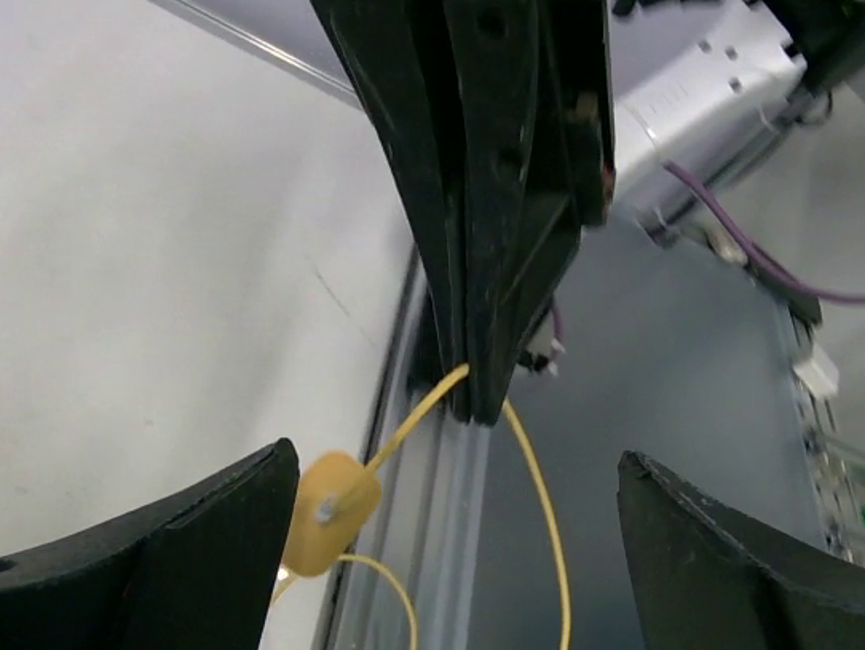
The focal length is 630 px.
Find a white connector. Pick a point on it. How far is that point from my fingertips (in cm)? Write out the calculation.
Where the fingertips would meet: pixel (456, 461), depth ≈ 14.9 cm
White connector: pixel (819, 374), depth ≈ 80.7 cm
Forward = object depth − fingertip depth = 80.7 − 14.9 = 65.8 cm
Right of the fingertips ≈ 44.6 cm
Down from the fingertips ≈ -3.4 cm
Straight-line distance = √(forward² + right² + down²) = √(65.8² + 44.6² + (-3.4)²) = 79.6 cm
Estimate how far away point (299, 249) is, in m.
0.518
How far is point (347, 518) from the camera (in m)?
0.215
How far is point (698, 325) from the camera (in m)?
0.754
